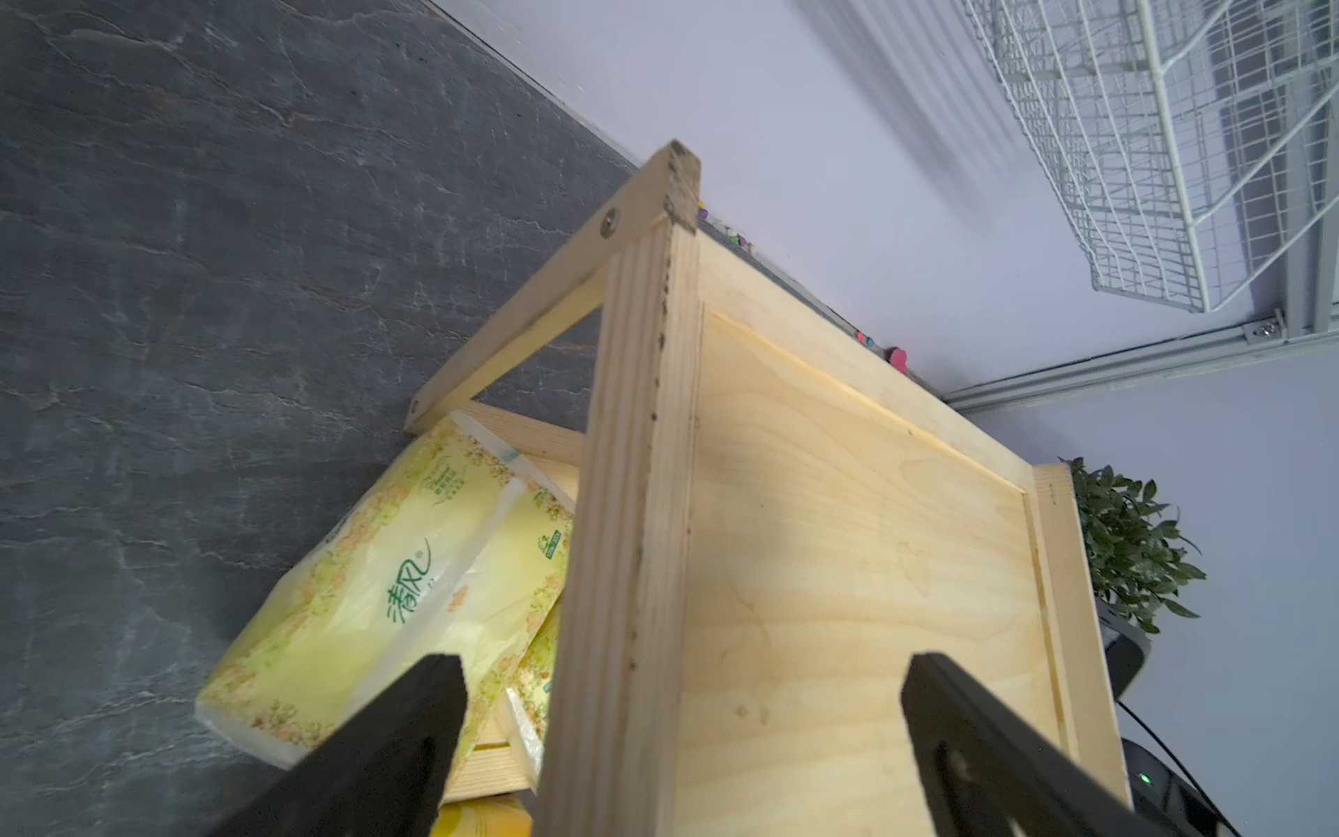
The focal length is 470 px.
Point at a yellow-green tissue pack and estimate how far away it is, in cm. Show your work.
Position in the image: (439, 568)
Endpoints: (312, 551), (501, 691)
Size in pixels = sqrt((501 - 312)^2 + (691 - 551)^2) = 235 px
Actual size: about 9.5 cm
Distance from the camera = focal length * actual size / size in pixels = 470 * 9.5 / 235 = 19.0 cm
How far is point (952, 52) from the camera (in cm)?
35.5
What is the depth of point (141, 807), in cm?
18.0
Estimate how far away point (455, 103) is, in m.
0.318
